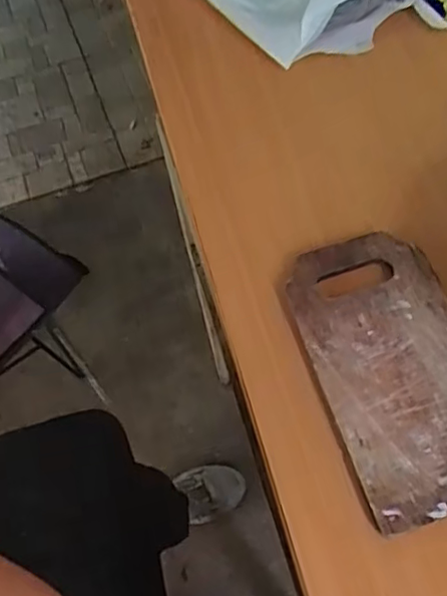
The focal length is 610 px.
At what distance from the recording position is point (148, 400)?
1.507m

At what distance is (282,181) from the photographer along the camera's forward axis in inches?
29.58

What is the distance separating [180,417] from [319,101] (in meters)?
0.858

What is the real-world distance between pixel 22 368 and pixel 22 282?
418 millimetres

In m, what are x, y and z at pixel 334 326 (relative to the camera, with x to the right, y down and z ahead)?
(0.095, 0.024, 0.524)

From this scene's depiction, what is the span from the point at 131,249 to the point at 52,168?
1.435ft

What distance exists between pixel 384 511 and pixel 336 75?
48.4 centimetres

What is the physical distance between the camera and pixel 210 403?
1.354 meters

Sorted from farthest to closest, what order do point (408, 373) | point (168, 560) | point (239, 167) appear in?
point (168, 560) → point (239, 167) → point (408, 373)

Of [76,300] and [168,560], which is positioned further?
[76,300]

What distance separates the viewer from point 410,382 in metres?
0.499

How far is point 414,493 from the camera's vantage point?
45.7 cm

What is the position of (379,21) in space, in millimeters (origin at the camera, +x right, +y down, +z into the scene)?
(196, -346, 743)

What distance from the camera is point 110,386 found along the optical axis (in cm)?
151.6

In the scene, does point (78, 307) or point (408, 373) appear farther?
point (78, 307)

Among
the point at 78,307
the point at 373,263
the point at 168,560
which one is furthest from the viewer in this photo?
the point at 78,307

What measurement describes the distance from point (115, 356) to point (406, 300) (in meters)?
1.120

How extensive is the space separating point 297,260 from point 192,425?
0.871 meters

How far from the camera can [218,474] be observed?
132.3 centimetres

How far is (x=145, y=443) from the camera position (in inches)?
54.37

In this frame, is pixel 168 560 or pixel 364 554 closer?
pixel 364 554

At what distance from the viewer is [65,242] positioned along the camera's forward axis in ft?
5.360

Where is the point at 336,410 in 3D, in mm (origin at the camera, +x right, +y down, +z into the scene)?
(90, 89, 493)
